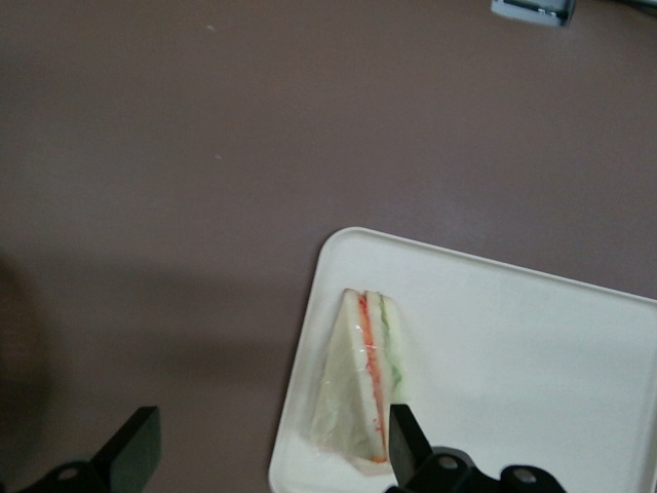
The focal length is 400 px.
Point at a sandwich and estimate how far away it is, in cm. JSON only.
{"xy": [364, 381], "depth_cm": 35.2}
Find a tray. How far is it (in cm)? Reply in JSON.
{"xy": [513, 350], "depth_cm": 38.4}
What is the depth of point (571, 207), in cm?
39.2
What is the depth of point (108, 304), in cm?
35.5
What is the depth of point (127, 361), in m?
0.356
